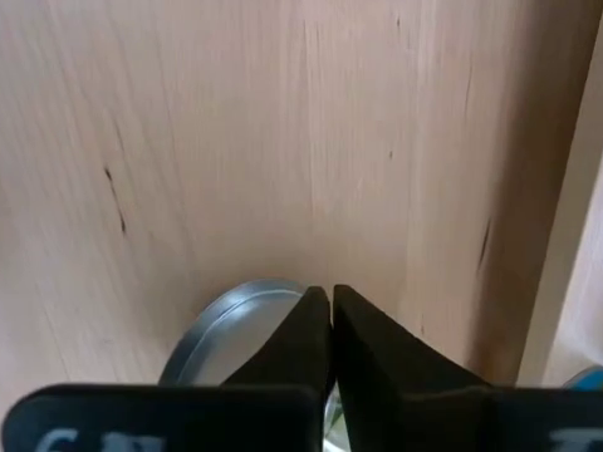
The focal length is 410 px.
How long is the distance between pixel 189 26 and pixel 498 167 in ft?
0.489

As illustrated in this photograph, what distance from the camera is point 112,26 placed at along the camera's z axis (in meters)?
0.107

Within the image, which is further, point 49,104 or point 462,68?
point 462,68

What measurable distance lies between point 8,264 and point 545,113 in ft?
0.740

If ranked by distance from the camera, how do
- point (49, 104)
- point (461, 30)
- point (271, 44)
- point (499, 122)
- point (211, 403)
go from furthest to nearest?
point (499, 122), point (461, 30), point (271, 44), point (49, 104), point (211, 403)

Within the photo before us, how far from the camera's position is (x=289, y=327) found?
78 mm

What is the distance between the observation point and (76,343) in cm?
12.7

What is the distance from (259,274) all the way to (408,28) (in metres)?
0.105

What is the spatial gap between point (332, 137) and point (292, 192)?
0.025 meters

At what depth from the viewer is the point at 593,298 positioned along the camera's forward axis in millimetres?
183

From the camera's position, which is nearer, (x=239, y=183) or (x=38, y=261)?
(x=38, y=261)

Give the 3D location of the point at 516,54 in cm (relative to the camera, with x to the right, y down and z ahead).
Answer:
(9.2, -7.3, 17.6)

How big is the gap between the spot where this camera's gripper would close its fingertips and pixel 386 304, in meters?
0.085

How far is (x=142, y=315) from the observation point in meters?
0.135

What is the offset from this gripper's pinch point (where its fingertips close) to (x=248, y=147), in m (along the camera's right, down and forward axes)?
(-0.024, -0.046, 0.025)

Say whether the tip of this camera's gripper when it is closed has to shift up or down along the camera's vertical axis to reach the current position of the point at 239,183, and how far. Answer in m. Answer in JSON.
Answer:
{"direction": "up", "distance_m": 0.034}

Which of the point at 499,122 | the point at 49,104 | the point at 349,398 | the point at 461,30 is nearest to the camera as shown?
the point at 349,398

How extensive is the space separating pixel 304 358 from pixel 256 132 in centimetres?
8.7

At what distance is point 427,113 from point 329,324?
4.43 inches

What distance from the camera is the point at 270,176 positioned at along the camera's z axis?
141 millimetres

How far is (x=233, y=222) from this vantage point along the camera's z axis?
0.458ft

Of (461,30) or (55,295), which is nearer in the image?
(55,295)

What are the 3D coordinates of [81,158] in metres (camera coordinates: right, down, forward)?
(-0.062, -0.019, 0.112)

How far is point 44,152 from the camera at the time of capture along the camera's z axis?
0.354 ft

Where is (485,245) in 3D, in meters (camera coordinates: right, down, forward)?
(0.092, 0.010, 0.206)

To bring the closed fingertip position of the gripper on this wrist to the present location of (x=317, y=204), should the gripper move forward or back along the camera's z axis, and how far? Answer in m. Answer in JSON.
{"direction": "forward", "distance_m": 0.044}

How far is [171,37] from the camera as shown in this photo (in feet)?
0.373
